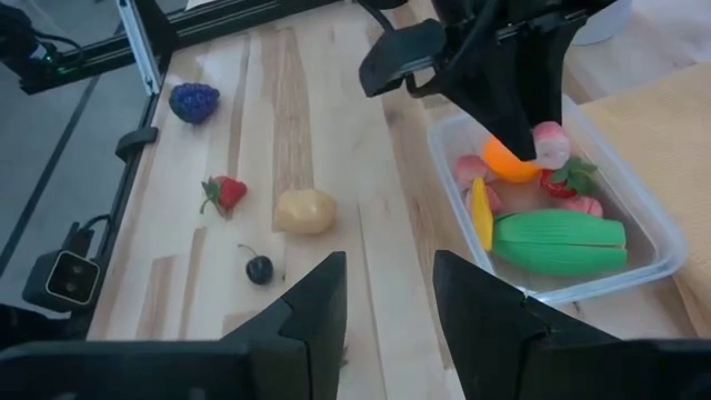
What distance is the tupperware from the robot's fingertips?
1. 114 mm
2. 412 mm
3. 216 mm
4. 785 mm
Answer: 3
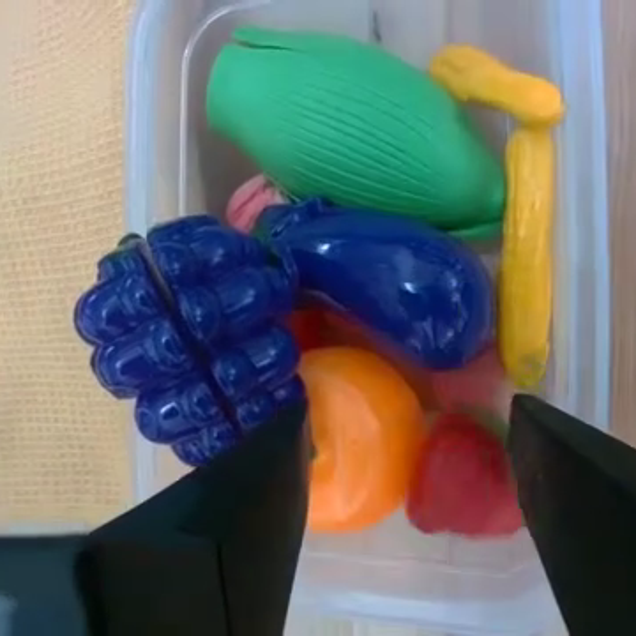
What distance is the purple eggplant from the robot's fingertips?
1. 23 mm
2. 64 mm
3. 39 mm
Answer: 3
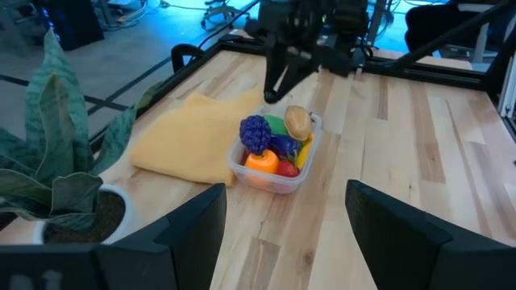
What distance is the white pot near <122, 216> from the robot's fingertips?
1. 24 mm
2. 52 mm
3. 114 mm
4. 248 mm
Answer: 4
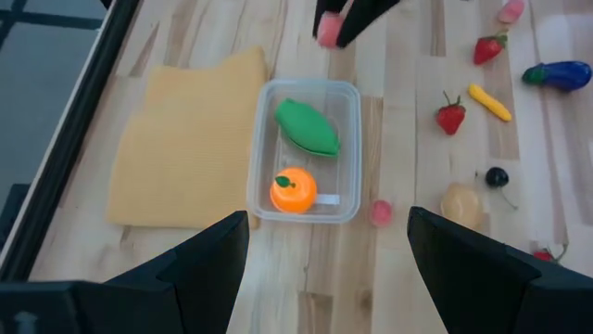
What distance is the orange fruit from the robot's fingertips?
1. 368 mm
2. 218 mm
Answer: 2
